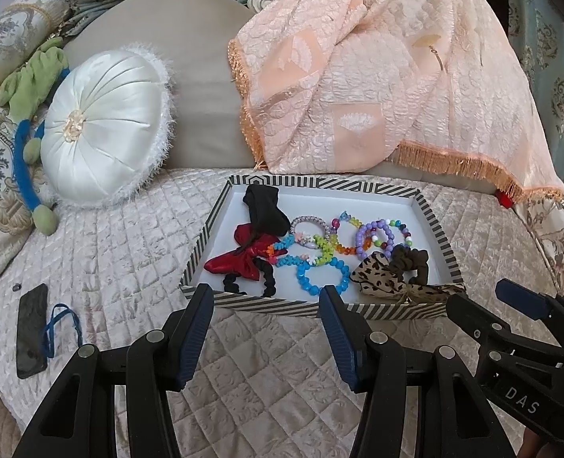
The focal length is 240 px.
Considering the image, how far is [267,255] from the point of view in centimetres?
29.9

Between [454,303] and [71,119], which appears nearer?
[454,303]

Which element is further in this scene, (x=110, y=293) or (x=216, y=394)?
(x=110, y=293)

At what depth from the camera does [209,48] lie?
1.296 feet

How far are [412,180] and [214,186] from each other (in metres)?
0.415

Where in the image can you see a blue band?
(60,328)

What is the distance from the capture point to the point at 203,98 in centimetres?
45.6

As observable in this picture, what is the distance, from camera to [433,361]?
6.4 cm

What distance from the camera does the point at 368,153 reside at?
0.430 metres

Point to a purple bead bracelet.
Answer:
[381, 237]

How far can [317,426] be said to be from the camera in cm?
16.0

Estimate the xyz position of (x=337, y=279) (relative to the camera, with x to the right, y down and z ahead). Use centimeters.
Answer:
(6.6, 6.0, 28.3)

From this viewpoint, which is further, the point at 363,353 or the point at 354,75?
the point at 354,75

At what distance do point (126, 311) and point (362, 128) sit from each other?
47.2 centimetres

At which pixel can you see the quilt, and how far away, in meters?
[268, 390], 0.188 meters

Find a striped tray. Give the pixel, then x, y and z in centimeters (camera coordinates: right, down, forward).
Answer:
[225, 195], at (-8.8, -5.2, 37.4)

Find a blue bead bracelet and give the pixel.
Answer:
(322, 277)

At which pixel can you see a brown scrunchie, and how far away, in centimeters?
(411,261), 27.0 centimeters

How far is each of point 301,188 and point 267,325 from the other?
0.775ft

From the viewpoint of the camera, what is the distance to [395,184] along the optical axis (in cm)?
46.3

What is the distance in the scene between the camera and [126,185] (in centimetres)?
39.2

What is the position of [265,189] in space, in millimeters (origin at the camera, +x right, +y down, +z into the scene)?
(-24, -59, 361)

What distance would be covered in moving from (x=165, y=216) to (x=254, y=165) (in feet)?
0.773
